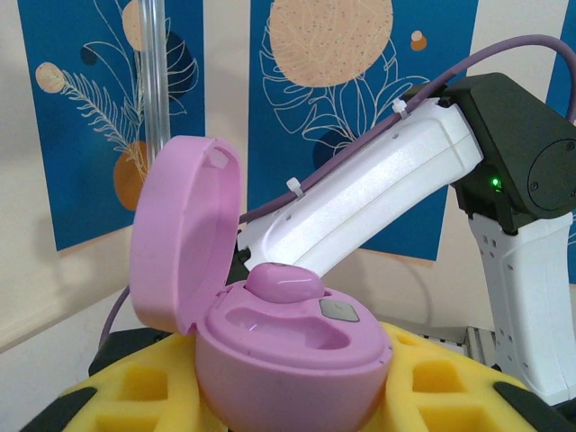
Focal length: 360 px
Query: Is the lilac charging case seen at [297, 364] nearer the camera than the lilac earbud seen at [274, 283], or is it the reverse? Return JSON.
Result: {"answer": "lilac charging case"}
